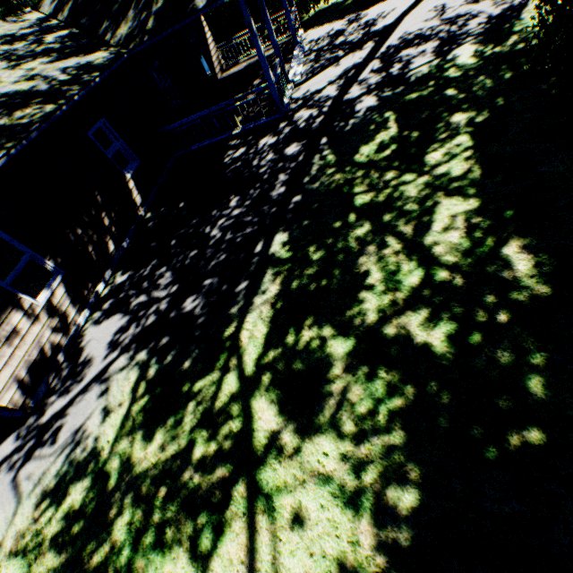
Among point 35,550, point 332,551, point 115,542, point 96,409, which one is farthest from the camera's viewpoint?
point 96,409

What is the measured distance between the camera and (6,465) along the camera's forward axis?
18.8 feet

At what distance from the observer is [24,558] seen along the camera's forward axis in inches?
176

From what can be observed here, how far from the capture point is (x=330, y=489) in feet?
11.6

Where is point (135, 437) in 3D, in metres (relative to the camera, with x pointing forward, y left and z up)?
(5.00, 2.63, -2.63)

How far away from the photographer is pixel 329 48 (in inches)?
512

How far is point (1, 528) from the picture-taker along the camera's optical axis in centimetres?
494

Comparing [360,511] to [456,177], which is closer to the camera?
[360,511]

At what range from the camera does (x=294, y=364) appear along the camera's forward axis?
4680 mm

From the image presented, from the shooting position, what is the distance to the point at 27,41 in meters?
9.53

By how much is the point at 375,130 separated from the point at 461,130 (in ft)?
6.99

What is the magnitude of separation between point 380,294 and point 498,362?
1834 millimetres

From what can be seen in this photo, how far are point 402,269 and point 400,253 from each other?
0.35 m

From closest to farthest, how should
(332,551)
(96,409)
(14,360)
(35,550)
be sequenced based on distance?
(332,551) < (35,550) < (96,409) < (14,360)

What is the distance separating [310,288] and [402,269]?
1.67m

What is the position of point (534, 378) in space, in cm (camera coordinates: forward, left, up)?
(343, -296, -110)

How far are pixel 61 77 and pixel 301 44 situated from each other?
12.4 metres

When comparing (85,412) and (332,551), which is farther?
(85,412)

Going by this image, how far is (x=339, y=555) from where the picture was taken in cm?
316

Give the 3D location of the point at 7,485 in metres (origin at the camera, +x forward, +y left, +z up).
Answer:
(5.43, 5.28, -3.77)

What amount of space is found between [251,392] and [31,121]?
7.26 meters

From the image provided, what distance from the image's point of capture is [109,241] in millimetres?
8602

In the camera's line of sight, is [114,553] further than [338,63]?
No
